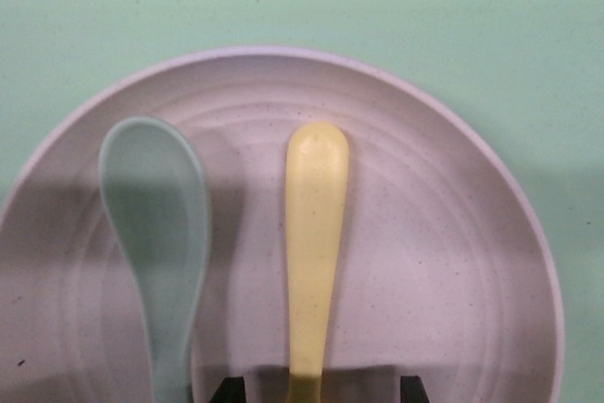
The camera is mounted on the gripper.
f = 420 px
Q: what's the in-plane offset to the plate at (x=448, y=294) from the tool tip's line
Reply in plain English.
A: About 48 mm right and 39 mm up.
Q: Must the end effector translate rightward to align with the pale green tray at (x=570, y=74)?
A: Yep
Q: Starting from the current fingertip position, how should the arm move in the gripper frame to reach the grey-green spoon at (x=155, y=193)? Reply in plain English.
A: About 54 mm left, 78 mm up and 15 mm back.
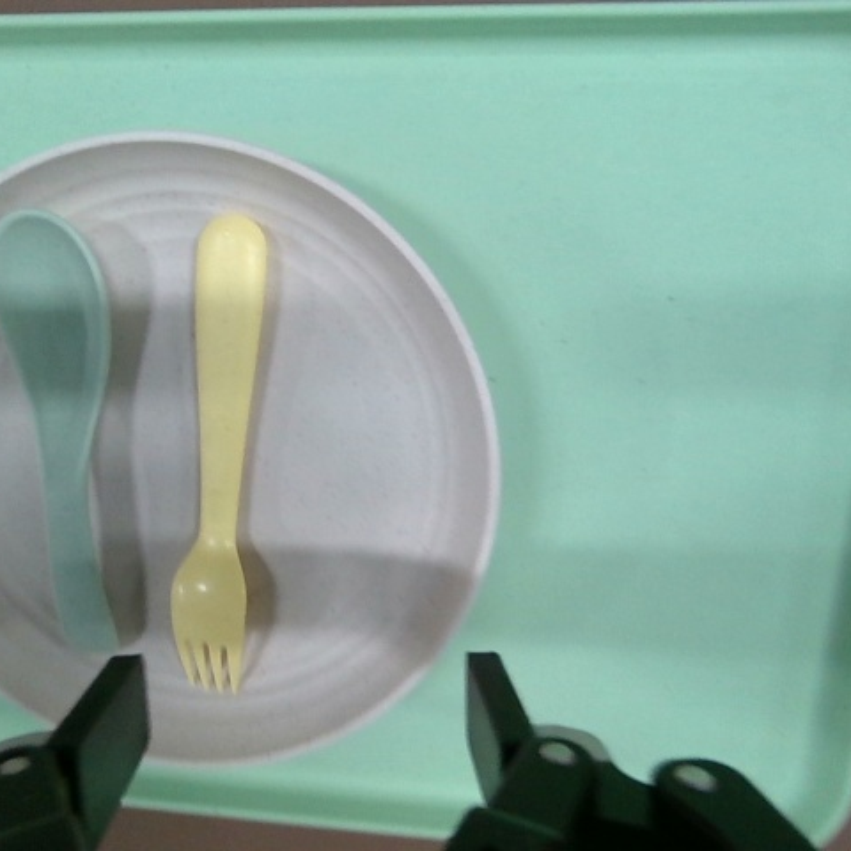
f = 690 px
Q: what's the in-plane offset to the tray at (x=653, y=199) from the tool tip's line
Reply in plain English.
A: About 100 mm right and 122 mm up.
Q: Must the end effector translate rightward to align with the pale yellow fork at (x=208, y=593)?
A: Nope
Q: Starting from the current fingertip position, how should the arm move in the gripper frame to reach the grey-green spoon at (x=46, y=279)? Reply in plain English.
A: About 80 mm left, 99 mm up and 53 mm forward.
